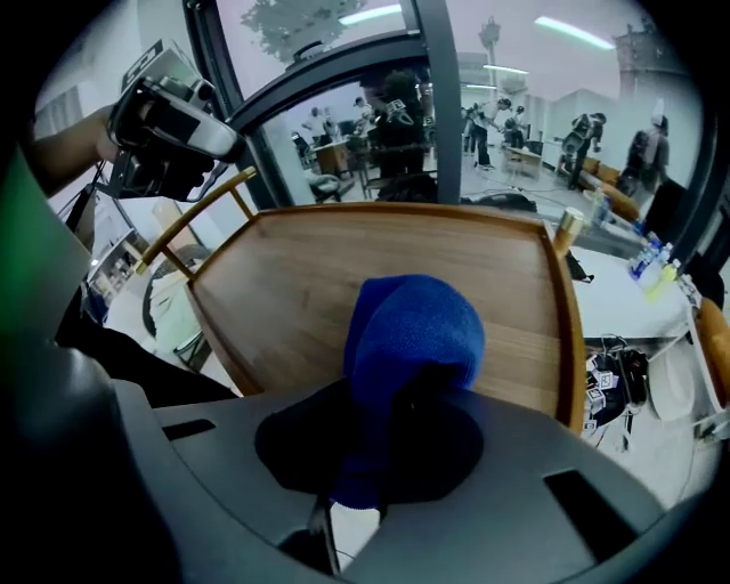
Looking at this photo, what's the depth of point column 445, row 252? Round it.
18 cm
How far off is point column 500, row 240 from whoever took this picture? Round it.
17 cm
What's the camera's distance to point column 311, row 284? Round it.
20 cm
Say the depth of point column 478, row 269. Round it.
15 cm
What's the camera depth reading for point column 224, row 313? Round it.
21 cm
Please report how much more distance separates the camera from point column 284, row 252 than from point column 228, row 333. Round it.
8 cm
Point column 445, row 252 is how far from point column 224, row 313? Round it.
31 cm
Find the real distance, not the image one, between point column 478, row 269 and point column 284, row 252. Round it.
28 cm
